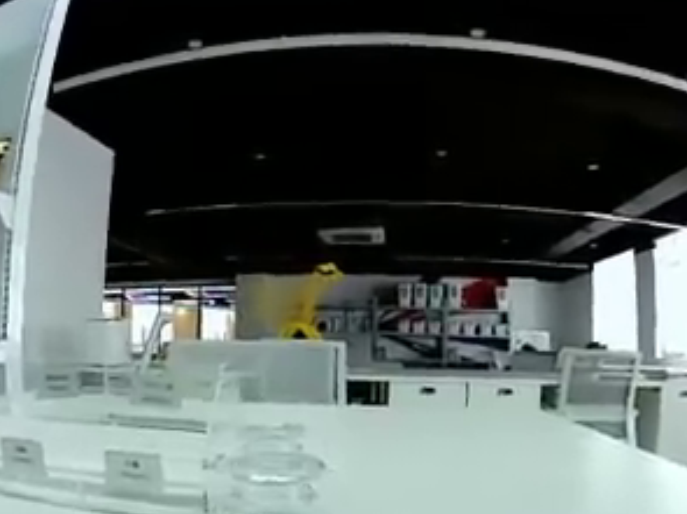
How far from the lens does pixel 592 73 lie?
298.5 centimetres

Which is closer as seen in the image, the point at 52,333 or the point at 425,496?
the point at 425,496

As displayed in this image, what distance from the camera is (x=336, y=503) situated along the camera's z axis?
387 millimetres

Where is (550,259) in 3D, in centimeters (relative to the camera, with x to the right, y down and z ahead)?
(261.2, -7.4, 582.0)

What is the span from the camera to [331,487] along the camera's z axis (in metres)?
0.434

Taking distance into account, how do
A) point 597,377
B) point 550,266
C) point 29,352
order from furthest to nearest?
point 550,266
point 29,352
point 597,377

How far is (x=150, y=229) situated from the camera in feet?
17.613

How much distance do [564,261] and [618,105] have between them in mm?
2881

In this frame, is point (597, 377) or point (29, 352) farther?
point (29, 352)

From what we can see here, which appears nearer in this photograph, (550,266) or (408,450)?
(408,450)

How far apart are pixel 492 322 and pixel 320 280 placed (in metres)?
3.643

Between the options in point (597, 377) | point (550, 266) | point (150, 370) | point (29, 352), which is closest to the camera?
point (150, 370)

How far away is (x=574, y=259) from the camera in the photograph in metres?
5.804

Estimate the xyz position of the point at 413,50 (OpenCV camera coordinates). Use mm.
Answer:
(499, -1391, 3054)

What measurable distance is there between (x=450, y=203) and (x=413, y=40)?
9.118 feet

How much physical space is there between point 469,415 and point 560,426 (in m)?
0.222

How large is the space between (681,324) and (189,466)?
17.826 ft

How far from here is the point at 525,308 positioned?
5797 mm

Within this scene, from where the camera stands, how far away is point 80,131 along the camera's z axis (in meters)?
3.368

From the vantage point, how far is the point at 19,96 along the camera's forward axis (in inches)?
45.51

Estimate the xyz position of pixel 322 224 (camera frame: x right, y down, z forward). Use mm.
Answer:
(-233, -377, 5659)

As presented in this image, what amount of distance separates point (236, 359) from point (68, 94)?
3.133 m

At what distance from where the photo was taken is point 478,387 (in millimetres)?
2365
